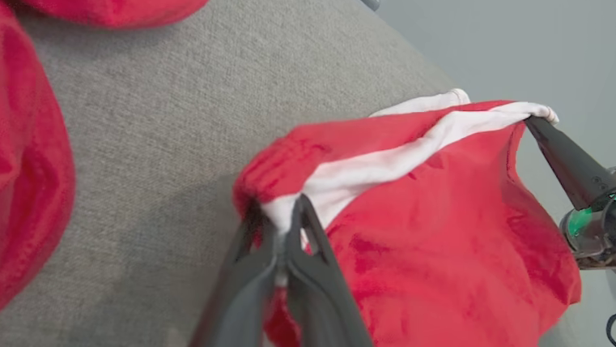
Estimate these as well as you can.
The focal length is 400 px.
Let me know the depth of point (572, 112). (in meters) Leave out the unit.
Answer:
0.874
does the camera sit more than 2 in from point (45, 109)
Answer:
yes
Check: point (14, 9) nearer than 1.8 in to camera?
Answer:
no
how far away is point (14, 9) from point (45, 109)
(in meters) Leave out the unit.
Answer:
0.039
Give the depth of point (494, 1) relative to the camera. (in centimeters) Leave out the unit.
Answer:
61.5
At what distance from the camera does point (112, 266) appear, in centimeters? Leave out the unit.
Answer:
10.3
